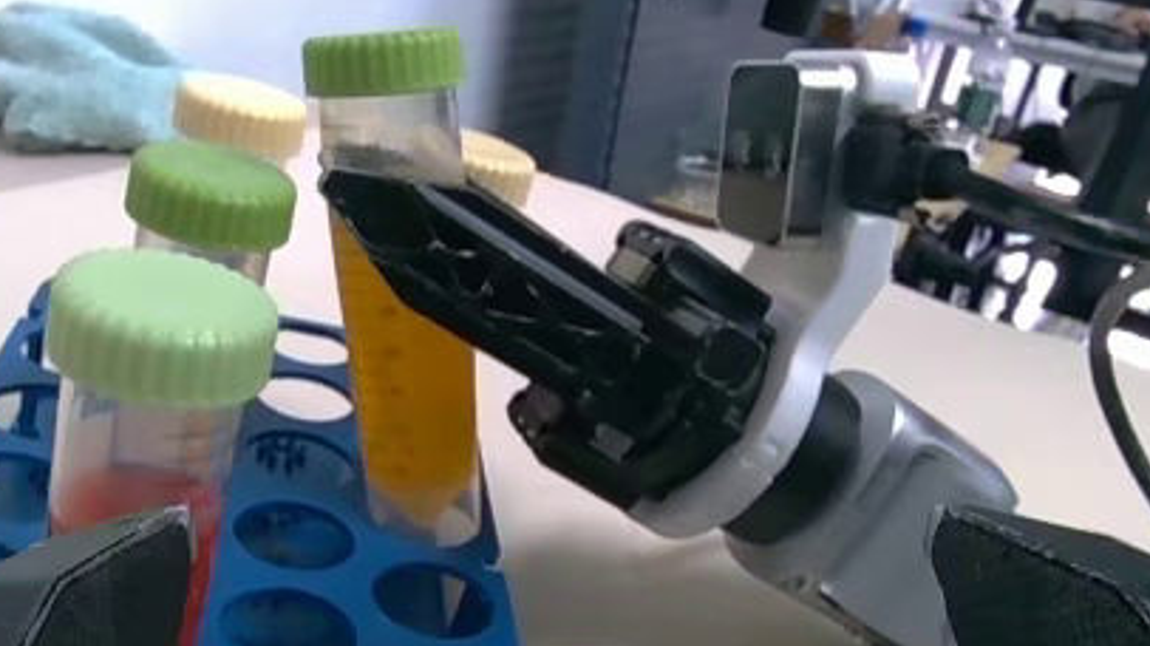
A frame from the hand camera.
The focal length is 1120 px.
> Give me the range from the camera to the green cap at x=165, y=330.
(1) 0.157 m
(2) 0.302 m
1
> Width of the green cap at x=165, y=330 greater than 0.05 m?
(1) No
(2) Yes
1
